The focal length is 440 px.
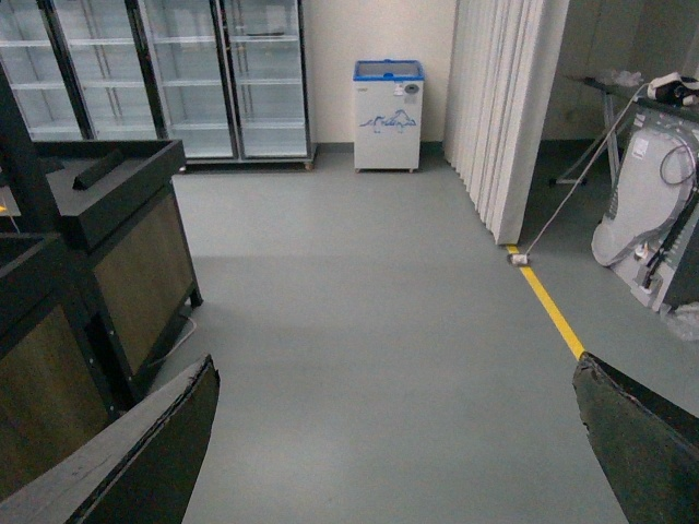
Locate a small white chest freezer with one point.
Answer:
[387, 114]

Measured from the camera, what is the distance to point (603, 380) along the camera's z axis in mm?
89

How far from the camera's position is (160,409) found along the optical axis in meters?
0.08

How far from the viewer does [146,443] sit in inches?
2.95

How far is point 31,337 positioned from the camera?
876mm

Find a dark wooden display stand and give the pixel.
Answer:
[120, 263]

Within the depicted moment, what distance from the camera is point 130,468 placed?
2.83 inches

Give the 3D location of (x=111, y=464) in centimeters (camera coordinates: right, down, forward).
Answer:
(-3.8, 3.1, 6.8)

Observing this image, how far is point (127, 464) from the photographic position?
7.1 centimetres

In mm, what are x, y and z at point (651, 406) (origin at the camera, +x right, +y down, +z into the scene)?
(55, 26, 79)

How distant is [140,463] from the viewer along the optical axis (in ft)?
0.24

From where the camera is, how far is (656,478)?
76 millimetres
